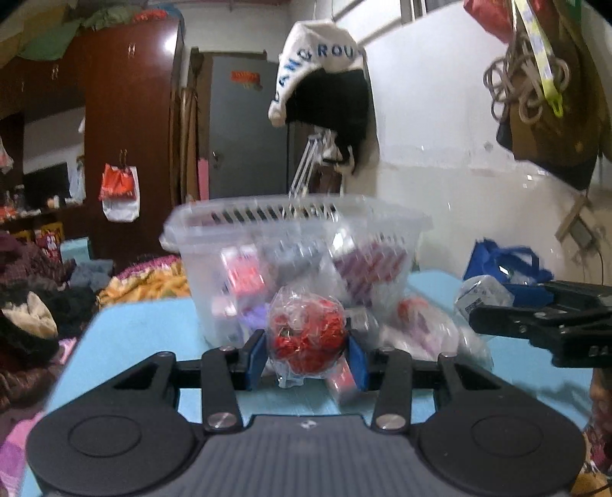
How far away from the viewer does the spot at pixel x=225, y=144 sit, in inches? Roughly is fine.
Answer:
It's 91in away.
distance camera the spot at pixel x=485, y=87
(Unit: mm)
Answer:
Looks like 612mm.
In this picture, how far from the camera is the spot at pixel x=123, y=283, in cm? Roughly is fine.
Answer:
Looks like 97cm.
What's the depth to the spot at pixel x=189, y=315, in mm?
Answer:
The depth is 336mm.
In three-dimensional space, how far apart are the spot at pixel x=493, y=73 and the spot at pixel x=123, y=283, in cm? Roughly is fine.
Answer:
~138cm
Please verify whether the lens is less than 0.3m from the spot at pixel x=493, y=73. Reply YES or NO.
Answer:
NO
